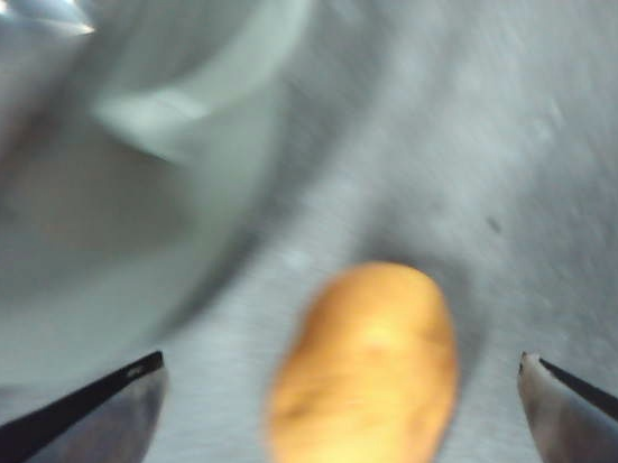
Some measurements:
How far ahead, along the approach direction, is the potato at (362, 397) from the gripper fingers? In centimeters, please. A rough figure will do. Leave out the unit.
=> 2
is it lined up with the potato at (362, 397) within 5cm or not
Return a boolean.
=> True
